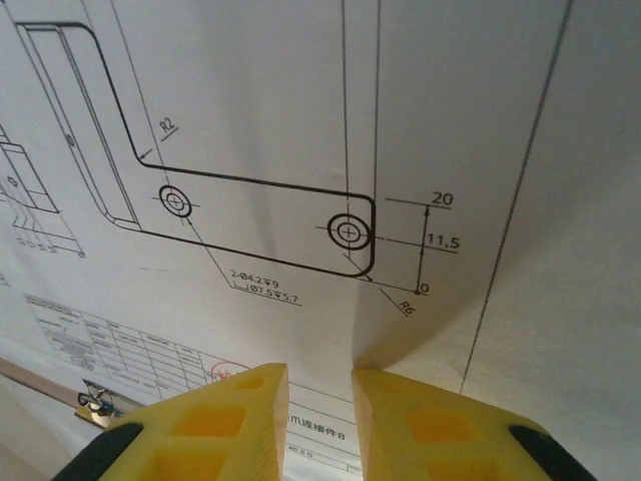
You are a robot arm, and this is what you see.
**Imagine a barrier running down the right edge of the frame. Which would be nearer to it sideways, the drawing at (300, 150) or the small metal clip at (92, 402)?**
the drawing

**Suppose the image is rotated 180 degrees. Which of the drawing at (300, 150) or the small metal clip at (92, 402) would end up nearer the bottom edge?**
the drawing

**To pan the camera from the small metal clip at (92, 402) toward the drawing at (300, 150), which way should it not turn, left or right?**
left

